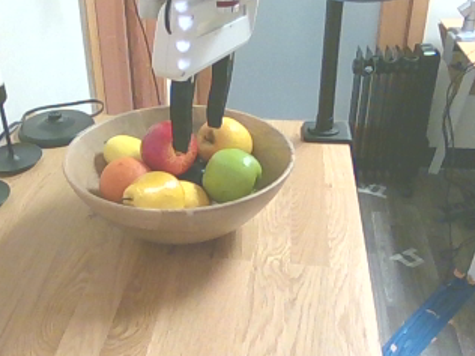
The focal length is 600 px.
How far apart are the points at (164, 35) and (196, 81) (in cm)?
7.9
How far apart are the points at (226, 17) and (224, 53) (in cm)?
4.0
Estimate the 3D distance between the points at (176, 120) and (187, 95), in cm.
3.8
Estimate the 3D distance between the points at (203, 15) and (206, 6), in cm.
1.0
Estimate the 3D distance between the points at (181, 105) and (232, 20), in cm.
11.8
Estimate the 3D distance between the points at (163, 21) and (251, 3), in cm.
17.4
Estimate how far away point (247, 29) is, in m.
0.720
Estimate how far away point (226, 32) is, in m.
0.663
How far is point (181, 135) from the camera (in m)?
0.673
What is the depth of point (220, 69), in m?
0.718
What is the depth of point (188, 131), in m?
0.664
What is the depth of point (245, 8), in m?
0.705
